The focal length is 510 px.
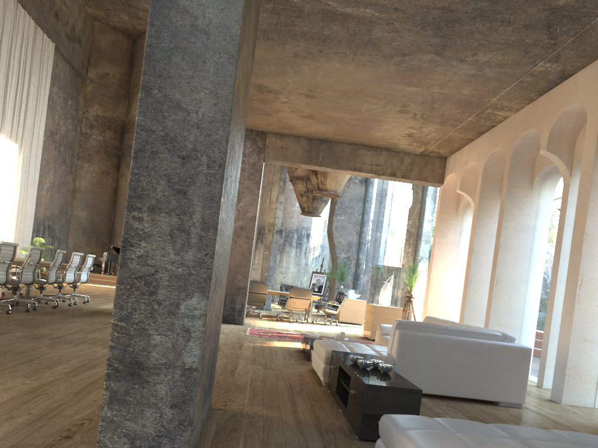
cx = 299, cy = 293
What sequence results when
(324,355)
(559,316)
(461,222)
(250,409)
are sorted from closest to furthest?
(250,409) → (324,355) → (559,316) → (461,222)

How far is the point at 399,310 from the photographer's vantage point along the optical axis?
1038cm

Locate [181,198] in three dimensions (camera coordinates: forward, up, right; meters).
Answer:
(2.46, 0.46, -0.56)

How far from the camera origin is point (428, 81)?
6848 millimetres

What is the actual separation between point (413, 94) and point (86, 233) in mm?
19813

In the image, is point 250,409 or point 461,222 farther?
point 461,222

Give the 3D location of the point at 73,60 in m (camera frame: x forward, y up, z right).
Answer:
(21.33, 9.67, -9.36)

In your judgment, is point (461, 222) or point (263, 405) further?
point (461, 222)

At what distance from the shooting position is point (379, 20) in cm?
549

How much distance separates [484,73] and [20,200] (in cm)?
1664

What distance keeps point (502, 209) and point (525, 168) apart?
27.2 inches

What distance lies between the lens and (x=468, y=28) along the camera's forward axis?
5417 mm

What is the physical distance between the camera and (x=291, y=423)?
3.46m

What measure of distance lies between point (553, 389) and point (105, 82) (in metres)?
23.8

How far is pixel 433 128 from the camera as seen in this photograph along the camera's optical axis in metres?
8.69

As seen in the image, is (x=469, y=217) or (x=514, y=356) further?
(x=469, y=217)

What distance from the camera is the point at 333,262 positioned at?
58.0 ft

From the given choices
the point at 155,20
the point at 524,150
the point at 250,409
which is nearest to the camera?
the point at 155,20

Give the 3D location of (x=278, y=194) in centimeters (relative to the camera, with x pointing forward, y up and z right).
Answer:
(1619, 312, -65)

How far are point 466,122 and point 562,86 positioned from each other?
192 centimetres

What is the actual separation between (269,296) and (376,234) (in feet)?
42.9

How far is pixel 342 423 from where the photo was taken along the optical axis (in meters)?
3.64

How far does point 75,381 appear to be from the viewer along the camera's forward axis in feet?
12.7
